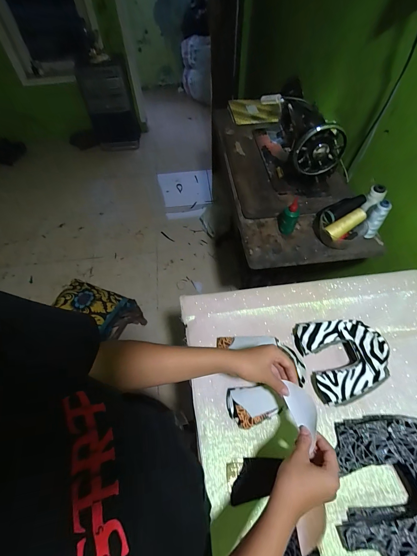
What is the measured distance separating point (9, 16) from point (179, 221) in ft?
5.51

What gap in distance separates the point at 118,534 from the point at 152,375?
0.745 feet

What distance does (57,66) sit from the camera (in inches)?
72.61

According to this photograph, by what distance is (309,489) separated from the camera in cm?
34.4

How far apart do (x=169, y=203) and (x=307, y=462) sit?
1945mm

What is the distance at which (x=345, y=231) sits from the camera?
725 millimetres

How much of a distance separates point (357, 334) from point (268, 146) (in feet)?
2.58

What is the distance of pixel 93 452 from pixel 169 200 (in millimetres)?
2036

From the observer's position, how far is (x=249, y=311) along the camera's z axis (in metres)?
0.64

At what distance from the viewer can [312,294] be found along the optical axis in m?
0.67

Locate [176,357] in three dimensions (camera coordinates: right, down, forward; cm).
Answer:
(-4.9, 12.2, 41.2)

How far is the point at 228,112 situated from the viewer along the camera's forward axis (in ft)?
4.01

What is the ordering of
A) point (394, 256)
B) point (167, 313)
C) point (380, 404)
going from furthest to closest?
point (167, 313), point (394, 256), point (380, 404)

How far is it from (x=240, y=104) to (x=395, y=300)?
1.00 meters

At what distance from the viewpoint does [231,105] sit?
1137 millimetres

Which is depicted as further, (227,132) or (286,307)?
(227,132)

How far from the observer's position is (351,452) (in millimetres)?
472

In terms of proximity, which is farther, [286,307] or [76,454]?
[286,307]

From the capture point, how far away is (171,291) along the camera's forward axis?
1.56 meters

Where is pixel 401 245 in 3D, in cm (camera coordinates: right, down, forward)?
(54.9, -9.2, 76.8)

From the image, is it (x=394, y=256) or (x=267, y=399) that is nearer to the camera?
(x=267, y=399)

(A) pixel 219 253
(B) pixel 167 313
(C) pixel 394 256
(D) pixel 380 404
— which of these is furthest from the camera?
(A) pixel 219 253

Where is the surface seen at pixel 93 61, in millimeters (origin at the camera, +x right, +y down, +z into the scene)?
(-740, -1400, 1745)
